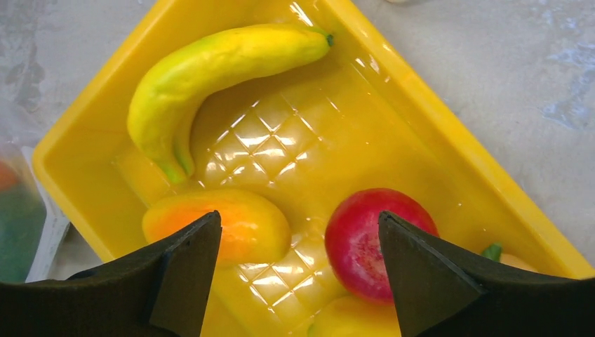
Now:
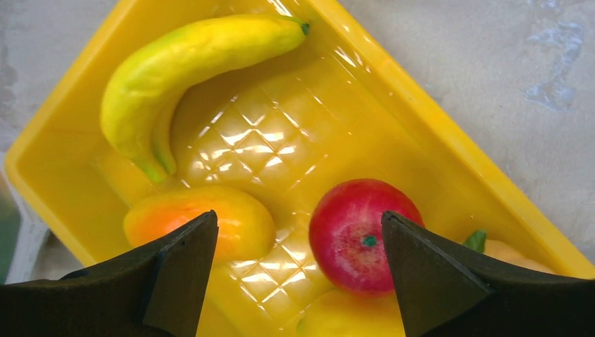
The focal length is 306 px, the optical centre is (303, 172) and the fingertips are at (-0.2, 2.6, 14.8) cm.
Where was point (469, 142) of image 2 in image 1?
[486, 155]
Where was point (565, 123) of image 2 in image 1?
[581, 142]
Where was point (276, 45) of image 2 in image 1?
[301, 55]
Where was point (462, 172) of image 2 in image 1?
[479, 185]
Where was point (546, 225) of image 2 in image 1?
[560, 241]
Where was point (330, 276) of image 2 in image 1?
[345, 282]
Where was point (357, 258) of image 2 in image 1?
[374, 265]
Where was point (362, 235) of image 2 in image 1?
[379, 244]
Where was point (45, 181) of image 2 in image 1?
[69, 177]
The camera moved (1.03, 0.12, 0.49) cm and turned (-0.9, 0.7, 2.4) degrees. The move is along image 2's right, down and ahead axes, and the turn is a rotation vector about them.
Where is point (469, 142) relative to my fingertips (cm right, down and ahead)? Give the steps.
In image 1: (486, 155)
Lens distortion: small, but the parallax is too slight for a reliable depth
Depth: about 16.2 cm
Right of the camera = (x - centre x) * depth / focal length = (469 - 303) * 16.2 / 306 = 8.8 cm
Down from the camera = (y - centre y) * depth / focal length = (142 - 172) * 16.2 / 306 = -1.6 cm
Offset = (right, down, depth) - fingertips = (8.8, -1.6, 16.2) - (-0.2, 2.6, 14.8) = (9.0, -4.2, 1.4) cm
Between the fingers? no
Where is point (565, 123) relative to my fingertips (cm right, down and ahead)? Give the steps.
In image 1: (581, 142)
Lens distortion: small
Without the rotation = (581, 142) rotated by (0.9, -0.7, -2.4) degrees = (573, 126)
Shift in x = 573 - 565 = 8 px, too small to triangulate
Depth: about 20.7 cm
Right of the camera: about 18.0 cm
Down from the camera: about -3.4 cm
Offset = (right, down, depth) - fingertips = (18.0, -3.4, 20.7) - (-0.2, 2.6, 14.8) = (18.2, -6.0, 5.9) cm
Between the fingers? no
